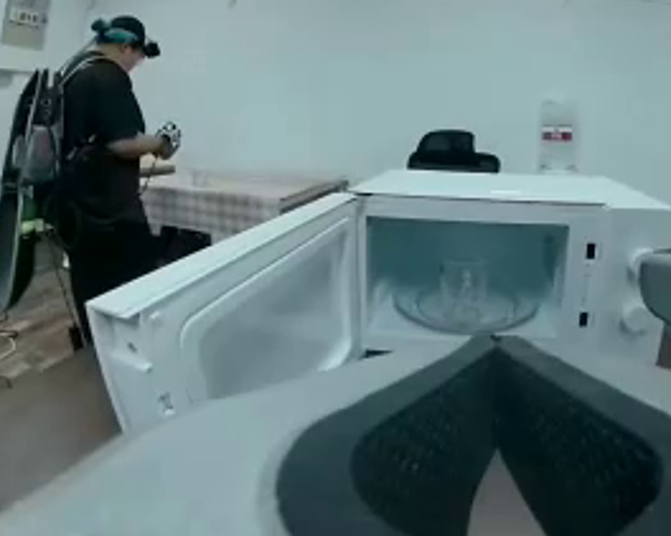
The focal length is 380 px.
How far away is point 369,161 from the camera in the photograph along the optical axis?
8.832 feet

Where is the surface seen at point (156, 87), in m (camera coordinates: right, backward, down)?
(-1.626, -3.190, -1.411)

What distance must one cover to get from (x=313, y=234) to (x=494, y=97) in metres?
2.351

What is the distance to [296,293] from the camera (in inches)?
16.64

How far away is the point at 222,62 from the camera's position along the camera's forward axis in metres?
2.897

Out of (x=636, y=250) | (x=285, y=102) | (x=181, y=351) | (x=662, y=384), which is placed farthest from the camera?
(x=285, y=102)

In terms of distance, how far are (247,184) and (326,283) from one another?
1.987m

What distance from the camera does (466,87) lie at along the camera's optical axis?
228.3cm

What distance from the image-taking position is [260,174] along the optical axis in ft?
9.335

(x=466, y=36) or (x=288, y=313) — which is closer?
(x=288, y=313)

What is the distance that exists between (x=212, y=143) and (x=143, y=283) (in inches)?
123.90

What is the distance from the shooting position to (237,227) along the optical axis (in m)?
2.146

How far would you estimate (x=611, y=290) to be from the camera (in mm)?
426

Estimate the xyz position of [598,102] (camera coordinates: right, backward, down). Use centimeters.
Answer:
(171.0, -197.2, -105.7)

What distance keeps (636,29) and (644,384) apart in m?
2.966

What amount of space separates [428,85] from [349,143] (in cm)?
70.4

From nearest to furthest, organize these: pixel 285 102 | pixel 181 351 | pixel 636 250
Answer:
pixel 181 351 < pixel 636 250 < pixel 285 102

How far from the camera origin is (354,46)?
2485mm

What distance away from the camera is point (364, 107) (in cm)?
258.8

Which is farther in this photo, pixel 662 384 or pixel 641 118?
pixel 641 118

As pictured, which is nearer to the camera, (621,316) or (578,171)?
(621,316)

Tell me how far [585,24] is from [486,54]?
0.759 m

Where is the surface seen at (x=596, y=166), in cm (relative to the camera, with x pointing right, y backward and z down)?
(172.7, -212.2, -62.5)
